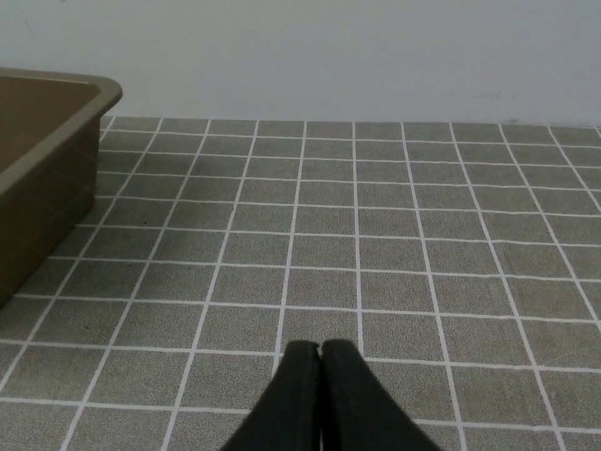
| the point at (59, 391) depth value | 30.4 centimeters |
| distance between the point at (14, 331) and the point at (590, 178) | 45.9 centimeters |
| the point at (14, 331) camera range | 34.1 centimeters |
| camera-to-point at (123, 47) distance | 54.9 centimeters |
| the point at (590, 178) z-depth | 49.2 centimeters |
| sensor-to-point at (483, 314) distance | 35.3 centimeters |
